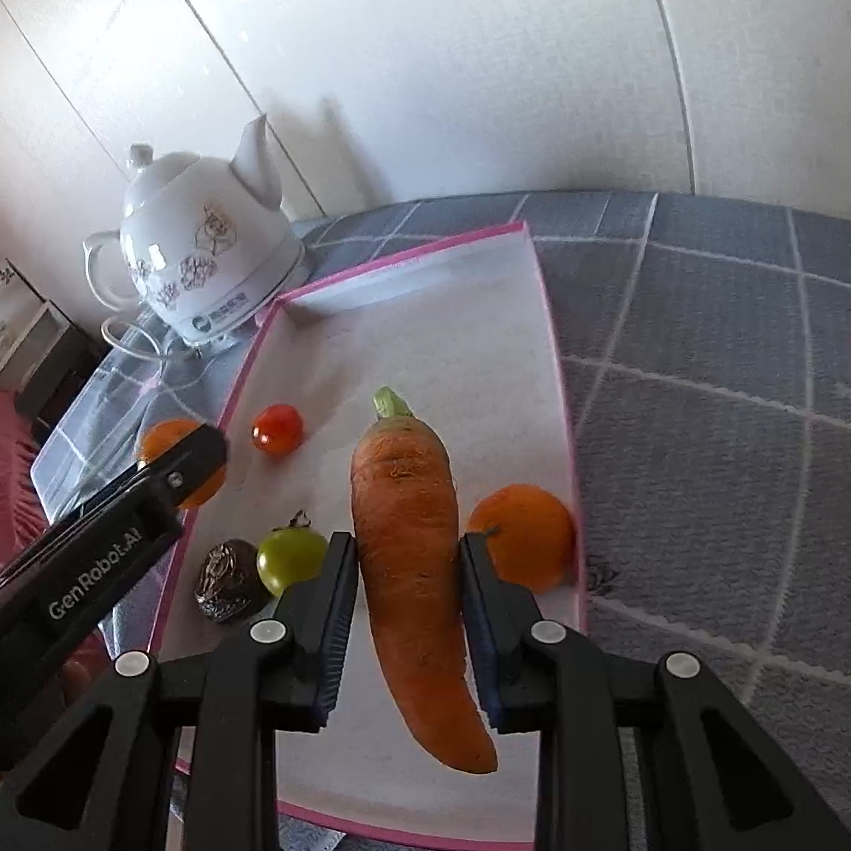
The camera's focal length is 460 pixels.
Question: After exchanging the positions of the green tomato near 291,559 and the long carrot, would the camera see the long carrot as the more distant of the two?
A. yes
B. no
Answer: A

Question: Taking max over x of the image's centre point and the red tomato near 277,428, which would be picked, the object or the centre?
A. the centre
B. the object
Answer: A

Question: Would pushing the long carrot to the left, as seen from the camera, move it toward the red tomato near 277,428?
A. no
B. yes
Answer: B

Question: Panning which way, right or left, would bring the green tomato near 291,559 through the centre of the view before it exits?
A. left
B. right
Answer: A

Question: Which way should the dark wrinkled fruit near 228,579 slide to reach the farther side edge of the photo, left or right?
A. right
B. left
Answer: A

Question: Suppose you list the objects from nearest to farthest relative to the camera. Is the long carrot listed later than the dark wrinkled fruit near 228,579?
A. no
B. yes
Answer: A

